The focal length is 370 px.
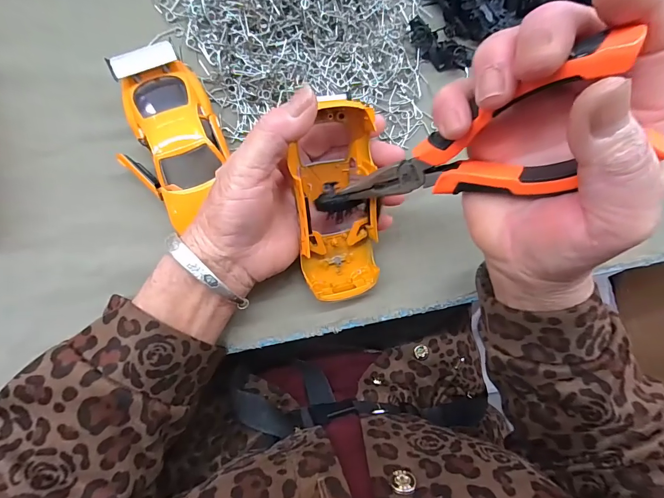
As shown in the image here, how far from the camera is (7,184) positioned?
0.26m

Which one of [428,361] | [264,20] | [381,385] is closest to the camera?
[264,20]

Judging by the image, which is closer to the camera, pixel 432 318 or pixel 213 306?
pixel 213 306

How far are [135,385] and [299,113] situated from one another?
0.18 metres

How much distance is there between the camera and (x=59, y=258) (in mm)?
265

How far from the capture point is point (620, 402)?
21.7cm

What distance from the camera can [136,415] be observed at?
8.33 inches

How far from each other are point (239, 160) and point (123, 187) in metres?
0.13

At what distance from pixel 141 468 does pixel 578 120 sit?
0.29 m

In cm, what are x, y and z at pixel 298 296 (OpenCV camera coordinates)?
(-2.5, 3.6, 28.1)

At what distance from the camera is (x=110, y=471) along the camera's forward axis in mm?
209

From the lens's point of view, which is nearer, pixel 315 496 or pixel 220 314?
pixel 315 496

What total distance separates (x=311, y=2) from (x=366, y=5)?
4.3 cm

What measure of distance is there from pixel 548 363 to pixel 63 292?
0.32 m

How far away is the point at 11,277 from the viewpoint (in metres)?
0.26

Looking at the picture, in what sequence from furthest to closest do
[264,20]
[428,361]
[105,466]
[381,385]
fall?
[428,361]
[381,385]
[264,20]
[105,466]

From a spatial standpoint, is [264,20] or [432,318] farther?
[432,318]

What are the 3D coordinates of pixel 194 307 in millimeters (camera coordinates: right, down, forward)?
(-83, 35, 226)

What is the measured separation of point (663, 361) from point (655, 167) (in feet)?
2.35

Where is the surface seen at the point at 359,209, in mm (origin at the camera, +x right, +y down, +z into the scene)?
(20, -28, 268)

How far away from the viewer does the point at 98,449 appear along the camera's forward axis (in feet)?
0.67

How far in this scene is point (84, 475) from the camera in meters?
0.21

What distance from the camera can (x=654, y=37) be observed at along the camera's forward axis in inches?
4.99
